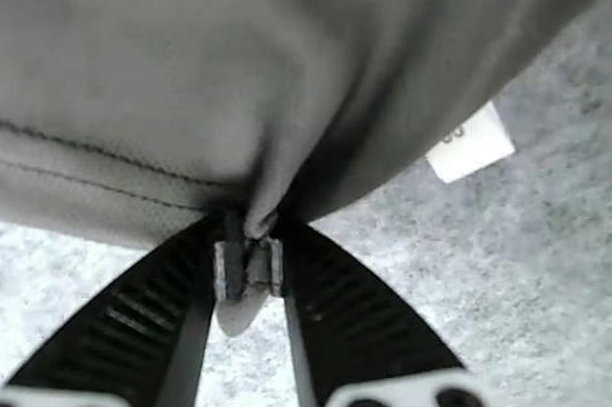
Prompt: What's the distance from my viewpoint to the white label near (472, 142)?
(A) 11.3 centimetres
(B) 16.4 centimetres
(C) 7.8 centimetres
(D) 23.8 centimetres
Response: A

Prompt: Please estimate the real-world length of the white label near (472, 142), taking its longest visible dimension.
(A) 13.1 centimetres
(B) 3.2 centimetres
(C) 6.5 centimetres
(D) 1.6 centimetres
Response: D

